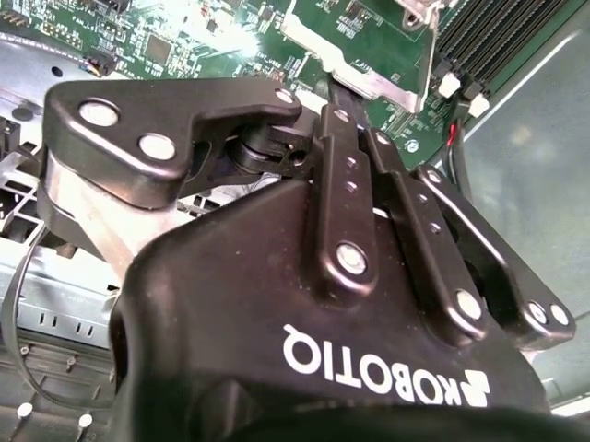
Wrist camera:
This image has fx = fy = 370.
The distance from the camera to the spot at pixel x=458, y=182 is 6.4 inches.
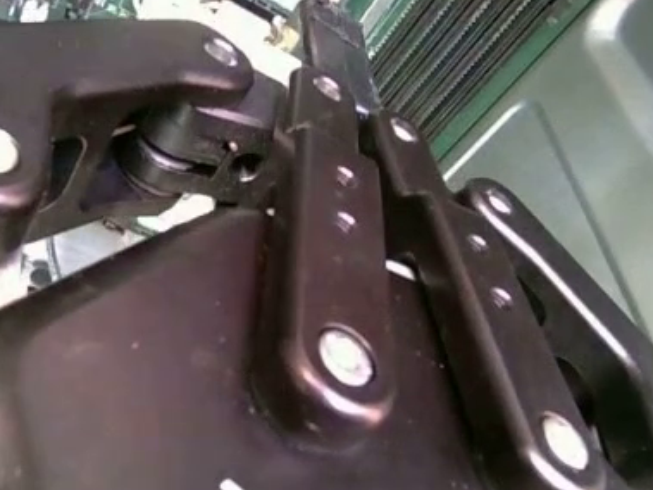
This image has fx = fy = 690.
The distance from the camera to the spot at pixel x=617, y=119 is 7.8 inches.
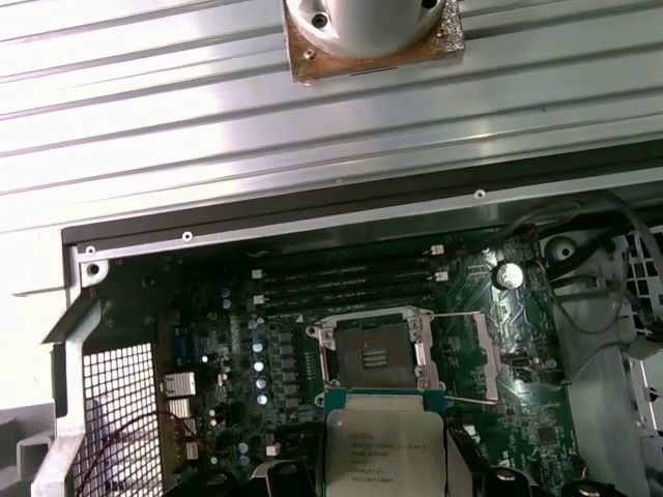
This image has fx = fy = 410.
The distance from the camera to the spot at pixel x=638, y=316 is 11.8 inches.
